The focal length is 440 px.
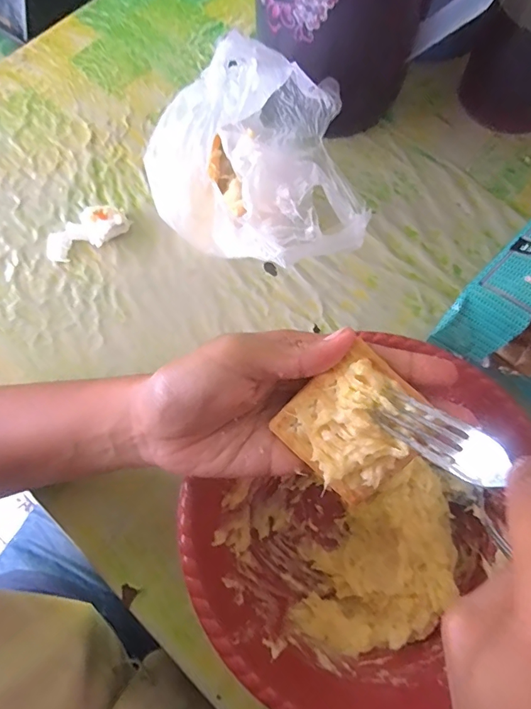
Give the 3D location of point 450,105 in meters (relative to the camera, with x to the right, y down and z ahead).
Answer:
(0.182, -0.246, 0.435)

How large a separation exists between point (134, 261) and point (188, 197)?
0.107 m

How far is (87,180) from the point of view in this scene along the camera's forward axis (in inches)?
16.21

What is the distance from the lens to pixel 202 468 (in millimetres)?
228

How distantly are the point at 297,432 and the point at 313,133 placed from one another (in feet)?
0.818

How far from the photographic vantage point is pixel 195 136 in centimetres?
26.2

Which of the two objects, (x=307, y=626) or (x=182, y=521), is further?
(x=307, y=626)

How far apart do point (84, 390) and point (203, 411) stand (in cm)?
8.1

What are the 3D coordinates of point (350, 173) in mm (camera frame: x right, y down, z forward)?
(80, -170, 413)

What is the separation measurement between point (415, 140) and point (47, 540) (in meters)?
0.554

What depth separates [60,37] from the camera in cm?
48.0

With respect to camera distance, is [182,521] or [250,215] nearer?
[182,521]

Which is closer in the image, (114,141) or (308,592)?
(308,592)

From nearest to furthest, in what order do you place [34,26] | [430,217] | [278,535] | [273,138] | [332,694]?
[332,694] → [278,535] → [273,138] → [430,217] → [34,26]

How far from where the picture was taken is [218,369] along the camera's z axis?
19.9 cm

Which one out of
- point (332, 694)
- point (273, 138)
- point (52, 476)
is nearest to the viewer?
point (332, 694)

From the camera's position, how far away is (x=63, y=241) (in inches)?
15.07

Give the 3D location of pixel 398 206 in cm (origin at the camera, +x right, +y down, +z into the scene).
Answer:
(12.0, -13.4, 40.0)

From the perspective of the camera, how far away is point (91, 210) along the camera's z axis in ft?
1.245

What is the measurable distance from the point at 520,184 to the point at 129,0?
46.7 centimetres

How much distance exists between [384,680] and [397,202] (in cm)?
36.0

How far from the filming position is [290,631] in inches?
10.14

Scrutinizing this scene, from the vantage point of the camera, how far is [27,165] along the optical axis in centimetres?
42.2
